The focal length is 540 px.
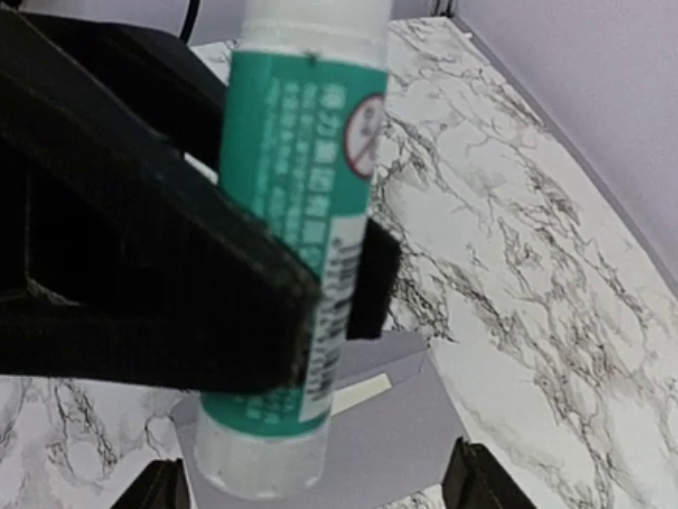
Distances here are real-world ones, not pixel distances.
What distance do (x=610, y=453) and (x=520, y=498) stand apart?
427mm

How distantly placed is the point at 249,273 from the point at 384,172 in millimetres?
542

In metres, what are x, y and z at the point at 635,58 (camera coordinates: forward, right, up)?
(0.536, 0.352, 0.221)

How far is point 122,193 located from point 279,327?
0.024m

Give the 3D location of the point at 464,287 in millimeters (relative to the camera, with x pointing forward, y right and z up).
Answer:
(507, 120, -32)

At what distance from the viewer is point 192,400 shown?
413mm

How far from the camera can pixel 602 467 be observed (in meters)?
0.411

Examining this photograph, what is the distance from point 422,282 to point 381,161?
0.160 m

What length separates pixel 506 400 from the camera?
0.443 metres

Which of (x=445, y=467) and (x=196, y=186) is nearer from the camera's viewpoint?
(x=196, y=186)

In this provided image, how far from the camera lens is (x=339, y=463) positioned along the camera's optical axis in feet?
1.306

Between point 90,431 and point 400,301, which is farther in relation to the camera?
point 400,301

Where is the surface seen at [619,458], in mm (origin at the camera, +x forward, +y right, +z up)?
(416, 252, -185)

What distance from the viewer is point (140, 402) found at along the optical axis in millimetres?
405

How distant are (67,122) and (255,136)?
24 mm

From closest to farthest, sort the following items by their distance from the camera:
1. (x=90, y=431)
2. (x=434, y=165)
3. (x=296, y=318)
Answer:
1. (x=296, y=318)
2. (x=90, y=431)
3. (x=434, y=165)

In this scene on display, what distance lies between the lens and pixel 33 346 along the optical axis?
0.230 ft

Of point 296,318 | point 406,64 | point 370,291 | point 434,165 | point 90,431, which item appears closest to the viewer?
point 296,318

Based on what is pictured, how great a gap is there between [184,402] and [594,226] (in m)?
0.473

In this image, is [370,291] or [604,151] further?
[604,151]

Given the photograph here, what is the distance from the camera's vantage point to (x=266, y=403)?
0.065m

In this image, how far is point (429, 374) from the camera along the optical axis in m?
0.451

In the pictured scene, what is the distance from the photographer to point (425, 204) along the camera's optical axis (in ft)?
1.846
